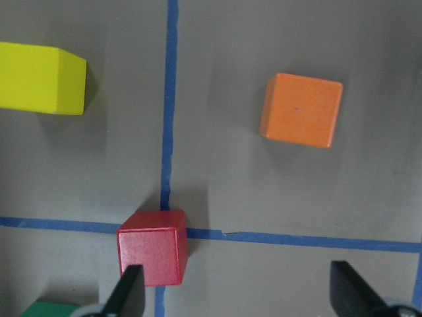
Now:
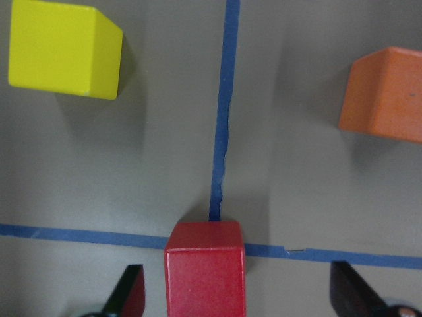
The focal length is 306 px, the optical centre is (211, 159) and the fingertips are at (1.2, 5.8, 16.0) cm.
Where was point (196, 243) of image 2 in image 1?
[142, 225]
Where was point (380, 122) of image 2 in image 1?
[274, 129]
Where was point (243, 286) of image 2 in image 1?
[179, 260]
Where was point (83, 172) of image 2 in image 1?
[58, 173]
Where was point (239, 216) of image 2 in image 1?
[184, 206]
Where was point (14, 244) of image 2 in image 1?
[4, 232]
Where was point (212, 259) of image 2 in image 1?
[154, 237]
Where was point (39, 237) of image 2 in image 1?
[24, 226]
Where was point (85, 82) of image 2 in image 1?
[52, 104]
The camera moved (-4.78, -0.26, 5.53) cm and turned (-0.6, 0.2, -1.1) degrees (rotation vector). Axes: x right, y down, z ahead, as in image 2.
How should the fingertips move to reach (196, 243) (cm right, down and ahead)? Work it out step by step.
In image 1: (142, 225)
Lens distortion: small
With the camera's turn undone = (142, 225) rotated by (0.6, -0.2, 1.1) degrees = (140, 220)
Disparity in x = 140 - 196 = -56 px
Pixels from centre = 140 - 211 = -71 px
Depth = (focal length · move right - pixels from centre · move ahead) / disparity = (306 · (-4.78) - (-71) · 5.53) / (-56) = (-1462.68 - (-392.63)) / (-56) = -1070.05 / (-56) = 19.1 cm
Right of the camera = (x - centre x) · depth / focal length = (196 - 211) · 19.1 / 306 = -0.9 cm
Down from the camera = (y - centre y) · depth / focal length = (243 - 159) · 19.1 / 306 = 5.2 cm
From the fingertips = (right, down, depth) - fingertips = (-0.9, 5.2, 19.1) - (1.2, 5.8, 16.0) = (-2.1, -0.6, 3.1) cm
Would the fingertips close on that exact spot? no
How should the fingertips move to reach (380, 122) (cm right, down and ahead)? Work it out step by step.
In image 1: (274, 129)
Lens distortion: small
With the camera's turn undone = (274, 129) rotated by (0.6, -0.2, 1.1) degrees = (274, 127)
Disparity in x = 274 - 380 = -106 px
Pixels from centre = 274 - 211 = 63 px
Depth = (focal length · move right - pixels from centre · move ahead) / disparity = (306 · (-4.78) - 63 · 5.53) / (-106) = (-1462.68 - 348.39) / (-106) = -1811.07 / (-106) = 17.1 cm
Right of the camera = (x - centre x) · depth / focal length = (380 - 211) · 17.1 / 306 = 9.4 cm
Down from the camera = (y - centre y) · depth / focal length = (122 - 159) · 17.1 / 306 = -2.1 cm
From the fingertips = (right, down, depth) - fingertips = (9.4, -2.1, 17.1) - (1.2, 5.8, 16.0) = (8.2, -7.9, 1.1) cm
Would the fingertips close on that exact spot? no
